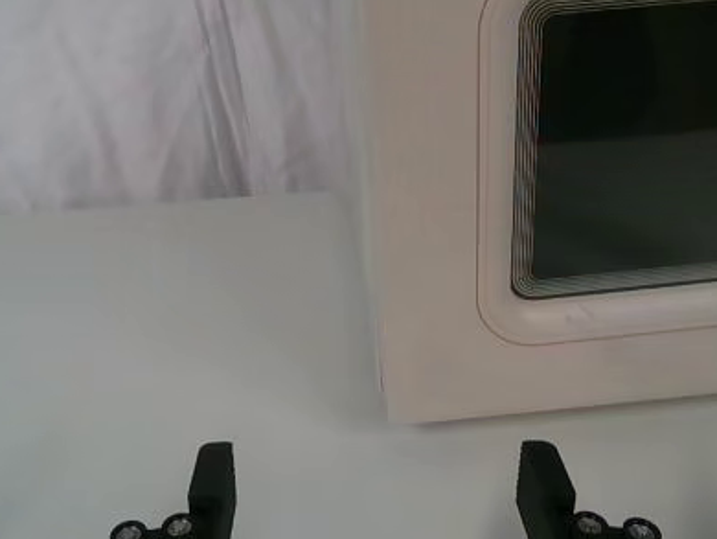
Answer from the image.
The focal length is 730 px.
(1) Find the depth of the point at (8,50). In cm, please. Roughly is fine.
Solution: Approx. 59 centimetres
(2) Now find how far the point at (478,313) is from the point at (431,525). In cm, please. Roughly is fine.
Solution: Approx. 9 centimetres
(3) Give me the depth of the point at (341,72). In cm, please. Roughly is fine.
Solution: Approx. 61 centimetres
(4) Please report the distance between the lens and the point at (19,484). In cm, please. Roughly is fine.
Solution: Approx. 34 centimetres
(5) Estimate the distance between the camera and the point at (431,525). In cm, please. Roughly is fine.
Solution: Approx. 31 centimetres
